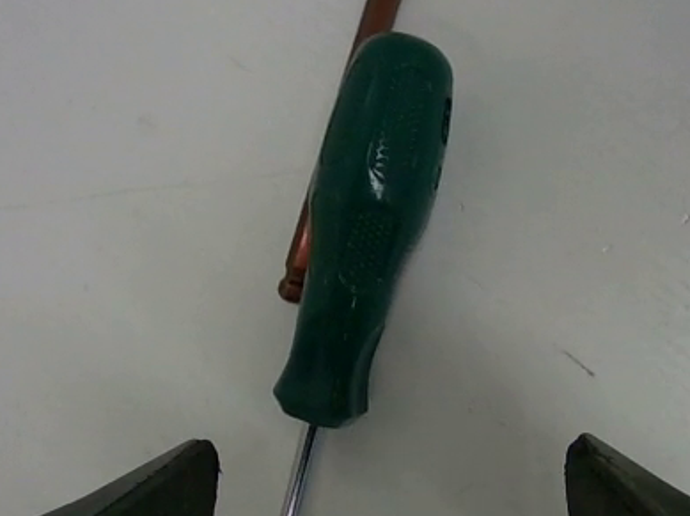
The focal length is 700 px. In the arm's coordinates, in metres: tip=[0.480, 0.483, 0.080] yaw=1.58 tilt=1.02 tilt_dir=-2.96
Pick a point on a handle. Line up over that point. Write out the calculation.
Handle: pixel (387, 132)
Where the gripper would land: (433, 448)
Error right in the image ≈ -0.001 m
Error up in the image ≈ 0.073 m
Image right, in the arm's axes = (cos(yaw), sin(yaw)) = (cos(1.58), sin(1.58)) = (-0.009, 1.000)
Image up, in the arm's axes = (-sin(yaw), cos(yaw)) = (-1.000, -0.009)
Move = error right * image right + error up * image up = -0.001 * (-0.009, 1.000) + 0.073 * (-1.000, -0.009) = (-0.073, -0.002) m
New position = tip + move = (0.480, 0.483) + (-0.073, -0.002) = (0.407, 0.481) m
Length of the move = sqrt((-0.073)^2 + (-0.002)^2) = 0.073 m
Lined up before moving (within 0.02 m)? 0.073 >= 0.02, so no
